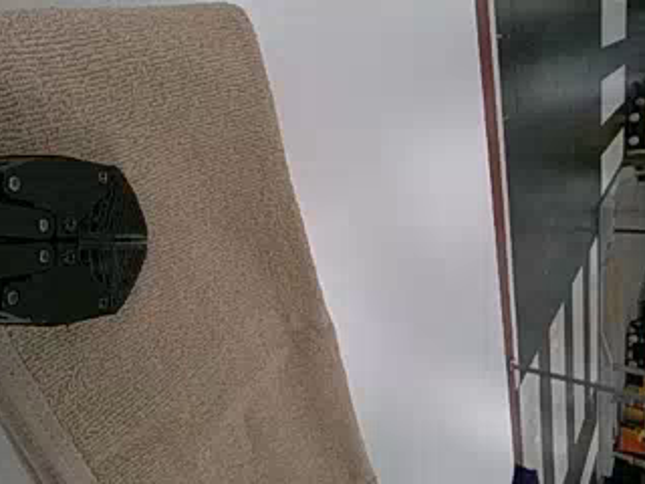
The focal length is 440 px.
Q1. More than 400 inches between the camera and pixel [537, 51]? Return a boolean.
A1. false

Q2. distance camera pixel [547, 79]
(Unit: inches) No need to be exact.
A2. 155 inches

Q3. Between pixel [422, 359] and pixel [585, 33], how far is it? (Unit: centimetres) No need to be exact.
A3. 577 centimetres

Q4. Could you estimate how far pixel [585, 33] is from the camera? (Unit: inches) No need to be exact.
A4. 194 inches

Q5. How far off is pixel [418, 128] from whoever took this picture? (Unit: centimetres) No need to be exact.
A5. 43 centimetres

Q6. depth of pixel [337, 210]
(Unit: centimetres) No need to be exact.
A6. 35 centimetres

